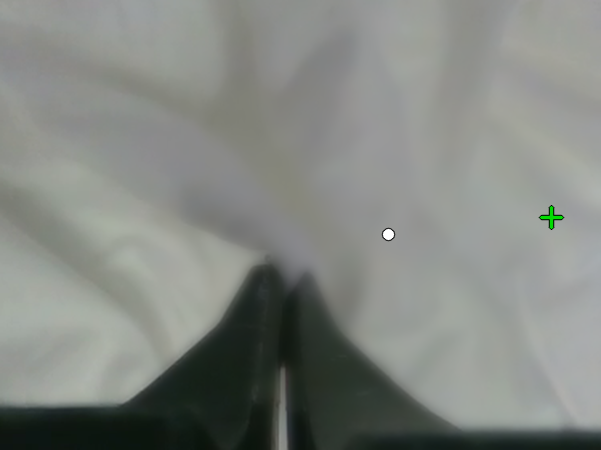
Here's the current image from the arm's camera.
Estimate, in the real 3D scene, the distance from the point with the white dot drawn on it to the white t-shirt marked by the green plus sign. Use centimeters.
6.3 centimeters
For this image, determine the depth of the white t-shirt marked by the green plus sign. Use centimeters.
24.1 centimeters
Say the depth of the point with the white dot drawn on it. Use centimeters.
22.1 centimeters
